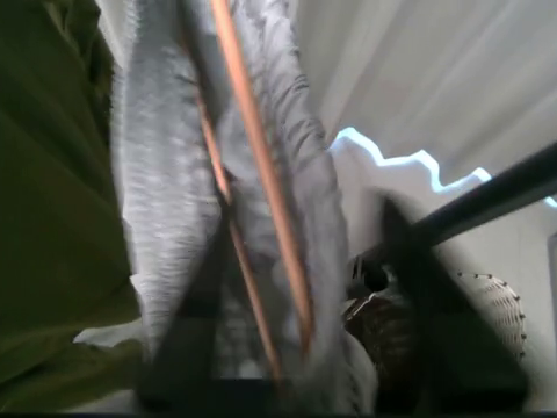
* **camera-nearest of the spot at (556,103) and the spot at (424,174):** the spot at (556,103)
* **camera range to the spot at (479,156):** 46.4 inches
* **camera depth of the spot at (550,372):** 45.0 inches
